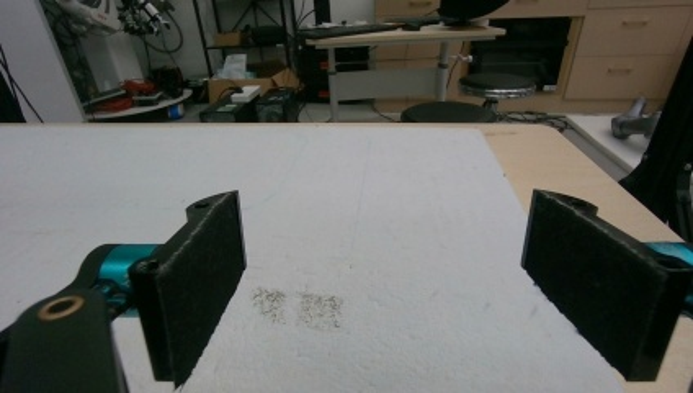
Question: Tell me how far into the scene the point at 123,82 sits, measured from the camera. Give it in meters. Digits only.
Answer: 2.71

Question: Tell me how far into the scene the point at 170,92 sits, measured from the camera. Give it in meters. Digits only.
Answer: 2.93

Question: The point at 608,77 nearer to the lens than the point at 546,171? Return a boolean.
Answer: False

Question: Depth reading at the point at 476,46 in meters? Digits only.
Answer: 2.35

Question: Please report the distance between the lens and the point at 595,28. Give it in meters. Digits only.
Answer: 2.28

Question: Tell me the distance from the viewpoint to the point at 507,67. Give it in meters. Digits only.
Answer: 2.43

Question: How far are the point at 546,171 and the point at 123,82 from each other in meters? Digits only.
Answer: 3.15

